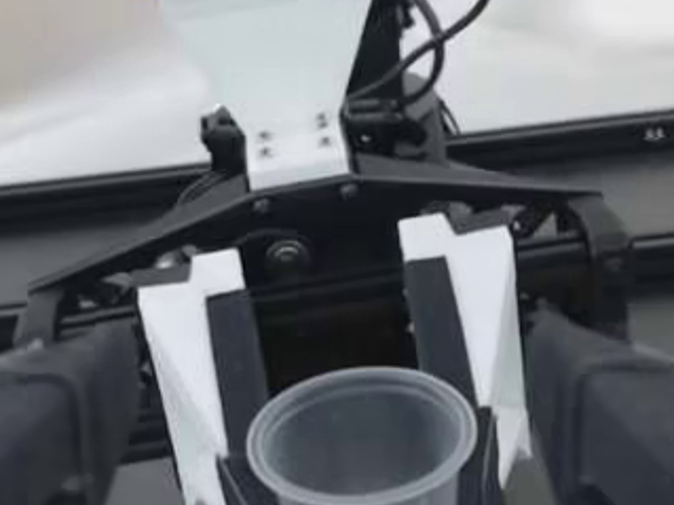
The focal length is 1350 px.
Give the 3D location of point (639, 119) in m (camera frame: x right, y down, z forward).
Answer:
(0.196, -0.086, 0.893)

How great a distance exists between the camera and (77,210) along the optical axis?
2.949ft

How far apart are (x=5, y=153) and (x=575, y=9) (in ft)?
1.374

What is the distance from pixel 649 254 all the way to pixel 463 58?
33.4 cm

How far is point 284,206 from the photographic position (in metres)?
0.317

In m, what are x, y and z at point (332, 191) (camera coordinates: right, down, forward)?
(-0.001, -0.014, 0.313)

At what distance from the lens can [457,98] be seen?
0.970 metres

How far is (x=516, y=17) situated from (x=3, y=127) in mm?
376

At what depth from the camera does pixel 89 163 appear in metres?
0.945

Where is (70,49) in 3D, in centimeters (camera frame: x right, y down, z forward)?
(-18.5, -14.1, 94.2)

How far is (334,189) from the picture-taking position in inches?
12.34

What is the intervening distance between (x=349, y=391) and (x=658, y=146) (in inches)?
26.59

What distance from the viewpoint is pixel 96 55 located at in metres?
0.949

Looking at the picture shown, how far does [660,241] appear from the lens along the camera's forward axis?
28.74 inches

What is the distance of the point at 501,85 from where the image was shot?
3.214 feet

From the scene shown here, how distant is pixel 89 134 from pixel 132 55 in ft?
0.210

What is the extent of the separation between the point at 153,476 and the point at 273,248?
30.8 centimetres

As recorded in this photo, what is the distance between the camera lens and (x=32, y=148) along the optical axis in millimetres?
960
